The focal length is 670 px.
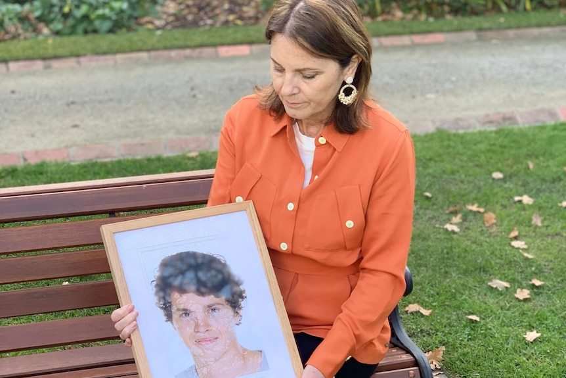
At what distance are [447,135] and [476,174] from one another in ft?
2.46

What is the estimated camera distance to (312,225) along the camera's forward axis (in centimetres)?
238

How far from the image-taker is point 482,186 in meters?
5.07

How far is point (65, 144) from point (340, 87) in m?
4.04

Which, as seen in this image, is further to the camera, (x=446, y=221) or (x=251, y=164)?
(x=446, y=221)

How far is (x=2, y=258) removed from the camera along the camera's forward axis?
109 inches

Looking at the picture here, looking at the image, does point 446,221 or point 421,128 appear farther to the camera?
point 421,128

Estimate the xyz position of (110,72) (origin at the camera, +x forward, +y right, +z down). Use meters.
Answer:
(7.44, -1.92, -1.30)

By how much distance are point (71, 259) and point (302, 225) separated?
3.29 feet

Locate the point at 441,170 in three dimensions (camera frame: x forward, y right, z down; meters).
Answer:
(5.28, 1.26, -0.15)

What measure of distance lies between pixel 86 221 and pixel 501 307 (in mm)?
2411

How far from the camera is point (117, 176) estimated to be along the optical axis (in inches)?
200

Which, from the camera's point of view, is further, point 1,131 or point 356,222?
point 1,131

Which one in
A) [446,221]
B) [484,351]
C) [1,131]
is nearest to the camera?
[484,351]

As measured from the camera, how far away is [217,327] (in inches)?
89.1

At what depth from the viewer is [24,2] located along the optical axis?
8836 mm

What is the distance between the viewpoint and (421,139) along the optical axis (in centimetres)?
584

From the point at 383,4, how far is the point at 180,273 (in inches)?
309

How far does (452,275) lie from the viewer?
13.6 feet

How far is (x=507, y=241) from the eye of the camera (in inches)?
175

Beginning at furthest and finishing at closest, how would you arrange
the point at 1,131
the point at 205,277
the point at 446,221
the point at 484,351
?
1. the point at 1,131
2. the point at 446,221
3. the point at 484,351
4. the point at 205,277

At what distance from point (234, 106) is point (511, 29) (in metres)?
7.02

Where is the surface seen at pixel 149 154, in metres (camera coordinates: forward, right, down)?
(5.59, -1.12, -0.29)
